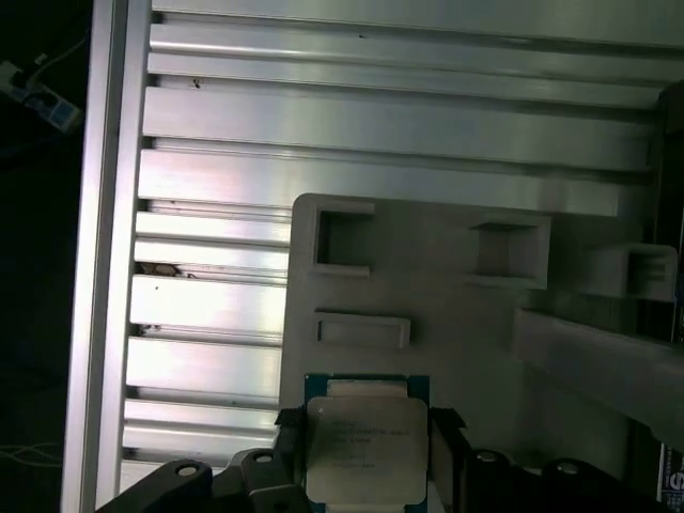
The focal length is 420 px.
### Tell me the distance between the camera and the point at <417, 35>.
Somewhere near 262 millimeters.

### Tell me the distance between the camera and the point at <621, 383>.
Somewhere near 156 millimeters.

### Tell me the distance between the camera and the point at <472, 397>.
Somewhere near 259 millimeters.

